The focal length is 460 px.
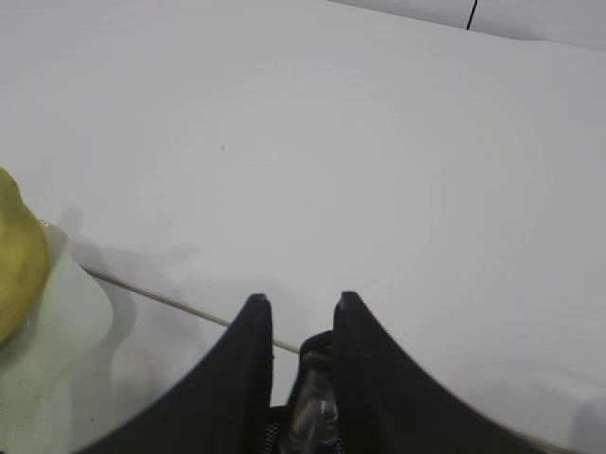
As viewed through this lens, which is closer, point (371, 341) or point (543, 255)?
point (371, 341)

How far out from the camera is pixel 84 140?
430 millimetres

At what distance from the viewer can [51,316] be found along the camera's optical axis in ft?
0.861

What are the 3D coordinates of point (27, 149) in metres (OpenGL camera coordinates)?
(-0.244, 0.052, -0.414)

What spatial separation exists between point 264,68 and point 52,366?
0.400m

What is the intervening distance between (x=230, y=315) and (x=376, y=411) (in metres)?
0.245

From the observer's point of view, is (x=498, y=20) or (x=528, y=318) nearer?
(x=528, y=318)

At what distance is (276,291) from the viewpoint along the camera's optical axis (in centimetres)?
31.9

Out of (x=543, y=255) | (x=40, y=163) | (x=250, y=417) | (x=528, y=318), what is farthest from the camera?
(x=40, y=163)

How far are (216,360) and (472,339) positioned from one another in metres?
0.257

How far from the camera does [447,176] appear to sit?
16.68 inches

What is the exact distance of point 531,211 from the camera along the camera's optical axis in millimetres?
397

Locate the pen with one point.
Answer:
(317, 379)

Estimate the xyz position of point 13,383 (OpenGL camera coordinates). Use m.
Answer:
(-0.160, -0.096, -0.257)

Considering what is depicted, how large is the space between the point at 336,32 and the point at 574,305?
46.0cm

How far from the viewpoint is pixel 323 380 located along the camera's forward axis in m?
0.136

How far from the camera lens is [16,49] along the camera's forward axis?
0.547 meters

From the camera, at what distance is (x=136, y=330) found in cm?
29.2
